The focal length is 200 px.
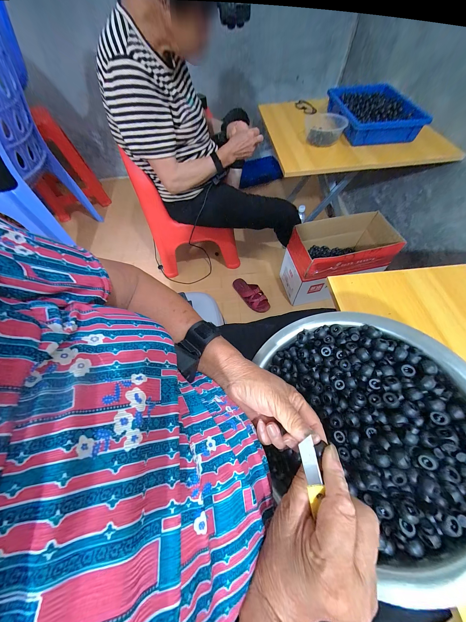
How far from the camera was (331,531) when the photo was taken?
0.485 ft

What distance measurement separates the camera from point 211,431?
0.656 ft

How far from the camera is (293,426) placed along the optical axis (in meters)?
0.219

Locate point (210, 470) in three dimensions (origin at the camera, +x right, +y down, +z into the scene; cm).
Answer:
(-2.0, 14.1, 17.9)

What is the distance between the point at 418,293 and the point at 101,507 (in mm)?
566

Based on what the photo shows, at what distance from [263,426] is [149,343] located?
0.175 metres

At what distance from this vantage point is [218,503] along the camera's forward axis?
0.172 m

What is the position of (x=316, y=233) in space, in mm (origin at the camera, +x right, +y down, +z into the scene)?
(365, -338, 883)

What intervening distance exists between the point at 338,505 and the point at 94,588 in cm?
16.1

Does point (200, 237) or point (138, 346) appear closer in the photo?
point (138, 346)

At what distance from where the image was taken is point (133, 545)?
111mm

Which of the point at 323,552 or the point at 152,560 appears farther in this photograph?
the point at 323,552

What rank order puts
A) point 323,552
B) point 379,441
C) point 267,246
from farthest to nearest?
point 267,246, point 379,441, point 323,552

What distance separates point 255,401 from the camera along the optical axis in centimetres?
23.7

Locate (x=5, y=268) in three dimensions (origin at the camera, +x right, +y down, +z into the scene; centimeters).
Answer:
(-16.4, -3.1, 14.5)

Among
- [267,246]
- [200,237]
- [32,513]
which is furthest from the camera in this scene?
[267,246]

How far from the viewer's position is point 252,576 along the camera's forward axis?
0.175 m

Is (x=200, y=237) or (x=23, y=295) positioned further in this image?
(x=200, y=237)

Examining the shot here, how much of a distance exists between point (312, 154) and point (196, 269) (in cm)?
72.3

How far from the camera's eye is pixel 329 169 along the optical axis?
69.5 centimetres

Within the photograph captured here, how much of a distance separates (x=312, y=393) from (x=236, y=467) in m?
0.159

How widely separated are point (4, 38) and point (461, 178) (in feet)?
5.165

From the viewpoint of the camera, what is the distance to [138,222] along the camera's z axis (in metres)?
1.384
